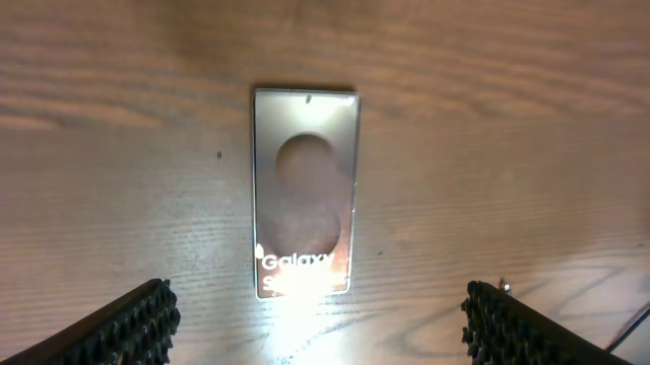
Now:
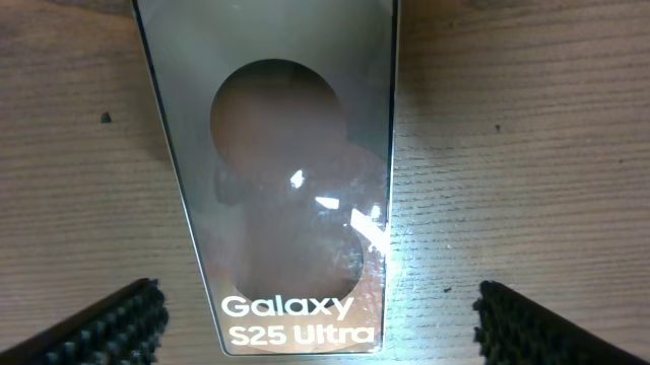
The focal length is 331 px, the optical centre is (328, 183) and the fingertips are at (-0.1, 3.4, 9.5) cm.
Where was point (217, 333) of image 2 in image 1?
[255, 282]
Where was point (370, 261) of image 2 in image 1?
[343, 231]
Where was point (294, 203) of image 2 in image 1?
[310, 200]
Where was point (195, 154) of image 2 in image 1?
[265, 174]
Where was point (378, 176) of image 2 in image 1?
[349, 187]
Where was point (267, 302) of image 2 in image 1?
[288, 258]
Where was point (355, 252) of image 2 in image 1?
[337, 227]
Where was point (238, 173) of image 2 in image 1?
[284, 184]
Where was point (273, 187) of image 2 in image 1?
[301, 191]
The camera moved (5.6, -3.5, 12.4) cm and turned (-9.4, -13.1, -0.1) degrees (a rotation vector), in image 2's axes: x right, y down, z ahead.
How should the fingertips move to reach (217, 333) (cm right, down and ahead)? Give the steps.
In image 1: (255, 282)
Lens distortion: small
Without the rotation = (255, 282) rotated by (9.4, 13.1, 0.1) degrees = (333, 223)
Parallax in x = 333 - 217 = 116 px
Pixels from centre = 333 - 328 = 5 px
Depth = (focal length * move right - pixels from centre * move ahead) / parallax = (331 * 5.6 - 5 * 12.4) / 116 = (1853.6 - 62) / 116 = 1791.6 / 116 = 15.4 cm
Right of the camera = (x - centre x) * depth / focal length = (217 - 328) * 15.4 / 331 = -5.2 cm
Down from the camera = (y - centre y) * depth / focal length = (333 - 183) * 15.4 / 331 = 7.0 cm
Offset = (right, down, depth) - fingertips = (-5.2, 7.0, 15.4) - (-0.1, 3.4, 9.5) = (-5.1, 3.6, 5.9) cm
Between the fingers? no
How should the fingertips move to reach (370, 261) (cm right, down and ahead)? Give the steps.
In image 1: (343, 231)
Lens distortion: small
Without the rotation = (343, 231) rotated by (9.4, 13.1, 0.1) degrees = (421, 177)
Parallax in y = 177 - 261 = -84 px
Pixels from centre = 177 - 183 = -6 px
Depth = (focal length * move down - pixels from centre * move ahead) / parallax = (331 * (-3.5) - (-6) * 12.4) / (-84) = (-1158.5 - (-74.4)) / (-84) = -1084.1 / (-84) = 12.9 cm
Right of the camera = (x - centre x) * depth / focal length = (370 - 328) * 12.9 / 331 = 1.6 cm
Down from the camera = (y - centre y) * depth / focal length = (261 - 183) * 12.9 / 331 = 3.0 cm
Offset = (right, down, depth) - fingertips = (1.6, 3.0, 12.9) - (-0.1, 3.4, 9.5) = (1.7, -0.4, 3.4) cm
Between the fingers? no
